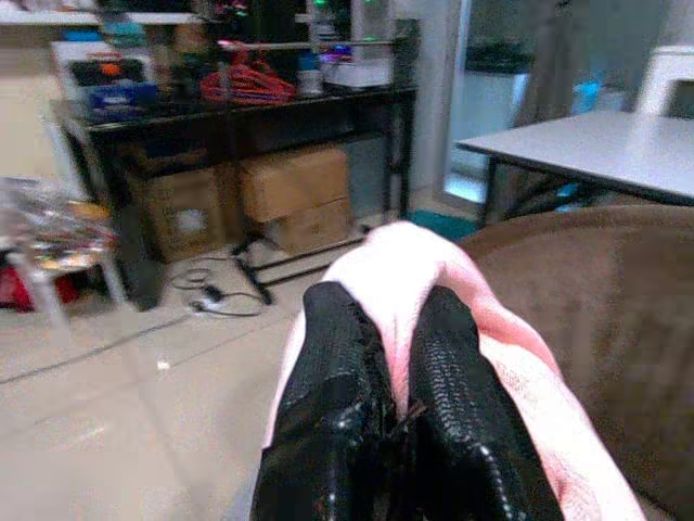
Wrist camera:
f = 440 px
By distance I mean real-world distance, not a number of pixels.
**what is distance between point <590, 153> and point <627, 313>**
Approximately 17.3 in

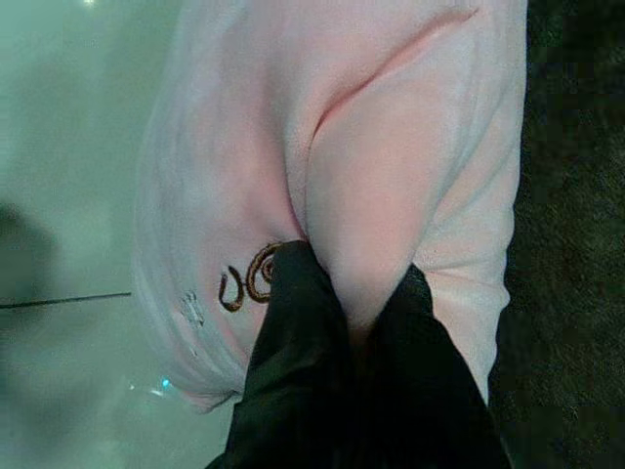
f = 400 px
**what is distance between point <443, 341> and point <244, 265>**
Approximately 2.5 in

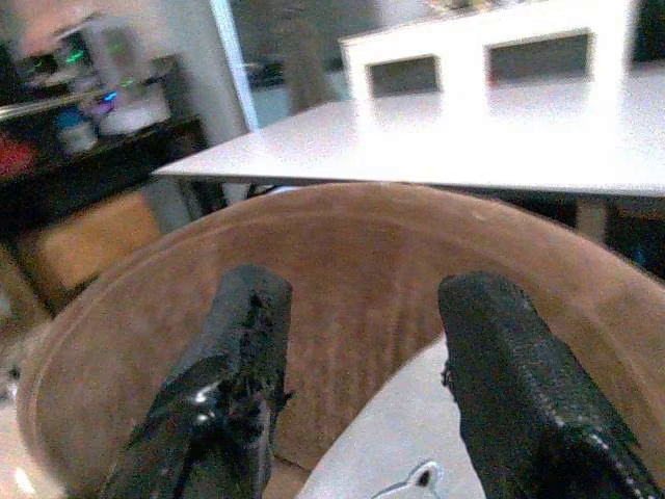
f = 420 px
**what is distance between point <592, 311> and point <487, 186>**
Approximately 8.9 in

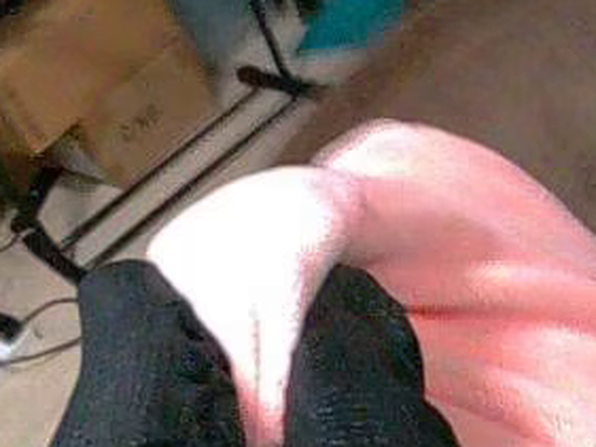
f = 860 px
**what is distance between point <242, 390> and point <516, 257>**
Approximately 2.9 in

